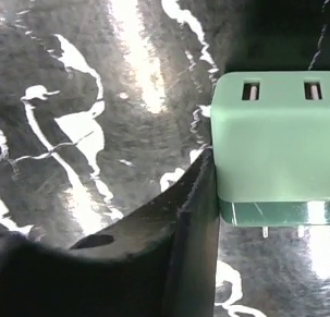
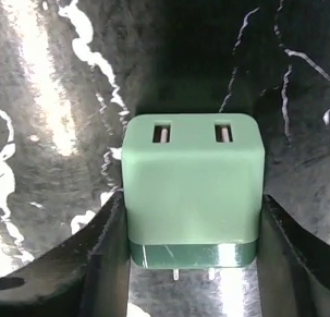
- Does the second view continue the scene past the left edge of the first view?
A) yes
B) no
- B
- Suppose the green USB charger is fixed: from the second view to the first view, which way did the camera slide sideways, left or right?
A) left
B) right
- A
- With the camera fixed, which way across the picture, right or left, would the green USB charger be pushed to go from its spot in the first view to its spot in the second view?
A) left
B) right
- A
